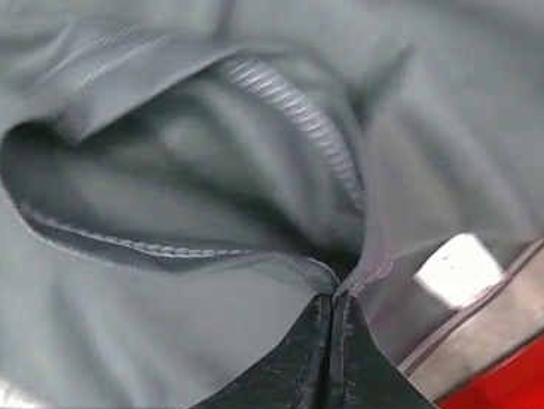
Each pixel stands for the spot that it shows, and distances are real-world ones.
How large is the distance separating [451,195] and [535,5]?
63 mm

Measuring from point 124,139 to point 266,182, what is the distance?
0.137 ft

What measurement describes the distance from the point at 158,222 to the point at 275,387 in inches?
3.97

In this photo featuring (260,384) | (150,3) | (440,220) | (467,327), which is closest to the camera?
(260,384)

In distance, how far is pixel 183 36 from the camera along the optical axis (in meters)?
0.16

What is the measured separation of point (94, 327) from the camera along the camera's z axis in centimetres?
20.0

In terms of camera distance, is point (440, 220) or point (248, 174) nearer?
point (248, 174)

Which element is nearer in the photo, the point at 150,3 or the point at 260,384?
the point at 260,384

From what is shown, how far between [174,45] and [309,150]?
47 millimetres

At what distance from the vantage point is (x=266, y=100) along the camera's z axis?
169 mm

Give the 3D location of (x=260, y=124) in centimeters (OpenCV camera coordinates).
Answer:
(-0.3, -2.3, 17.1)

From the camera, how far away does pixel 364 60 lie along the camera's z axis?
16.9 centimetres

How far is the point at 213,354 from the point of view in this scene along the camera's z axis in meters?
0.20

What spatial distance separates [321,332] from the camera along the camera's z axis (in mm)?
113

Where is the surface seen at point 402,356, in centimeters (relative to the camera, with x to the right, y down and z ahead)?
(5.4, 6.3, 23.6)

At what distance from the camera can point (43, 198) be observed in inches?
6.87

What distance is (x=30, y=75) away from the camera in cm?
16.3

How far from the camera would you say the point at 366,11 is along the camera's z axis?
16.3 centimetres

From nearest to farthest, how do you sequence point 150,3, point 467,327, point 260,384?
point 260,384 < point 150,3 < point 467,327

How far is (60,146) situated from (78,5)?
3.8cm

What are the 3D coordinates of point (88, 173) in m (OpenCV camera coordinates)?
(-0.052, -0.009, 0.176)
